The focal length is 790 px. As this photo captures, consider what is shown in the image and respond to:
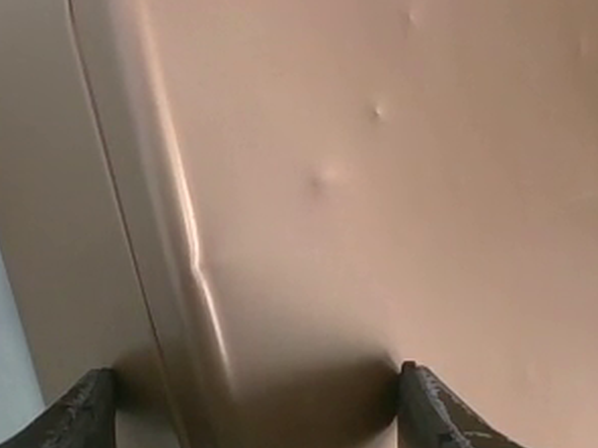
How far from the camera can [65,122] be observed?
122 millimetres

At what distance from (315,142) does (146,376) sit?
1.79 inches

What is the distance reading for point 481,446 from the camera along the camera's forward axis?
101mm

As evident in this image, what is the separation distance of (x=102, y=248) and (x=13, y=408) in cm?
5.7

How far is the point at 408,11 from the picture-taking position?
141 millimetres

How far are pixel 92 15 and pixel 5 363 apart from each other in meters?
0.080

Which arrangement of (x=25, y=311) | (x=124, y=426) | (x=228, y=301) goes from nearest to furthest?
(x=228, y=301) → (x=124, y=426) → (x=25, y=311)

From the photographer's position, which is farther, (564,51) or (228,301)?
(564,51)

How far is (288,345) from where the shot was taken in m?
0.122

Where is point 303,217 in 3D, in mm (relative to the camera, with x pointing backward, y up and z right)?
(-124, 1, 0)

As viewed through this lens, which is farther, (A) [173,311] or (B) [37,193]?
(B) [37,193]

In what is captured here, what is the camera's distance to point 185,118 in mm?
110

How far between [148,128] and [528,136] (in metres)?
0.089

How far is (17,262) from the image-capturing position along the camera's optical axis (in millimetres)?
150

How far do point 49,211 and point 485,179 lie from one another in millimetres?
82

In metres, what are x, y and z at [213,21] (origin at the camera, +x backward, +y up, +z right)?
(-0.115, 0.029, -0.012)

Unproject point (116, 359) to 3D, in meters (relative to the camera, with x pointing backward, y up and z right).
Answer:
(-0.130, -0.023, -0.031)

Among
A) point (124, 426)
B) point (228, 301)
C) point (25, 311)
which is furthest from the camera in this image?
point (25, 311)

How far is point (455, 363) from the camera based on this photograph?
0.490 ft

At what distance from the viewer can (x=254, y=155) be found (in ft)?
0.388

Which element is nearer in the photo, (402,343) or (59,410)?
(59,410)

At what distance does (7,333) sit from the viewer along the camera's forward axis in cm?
15.8
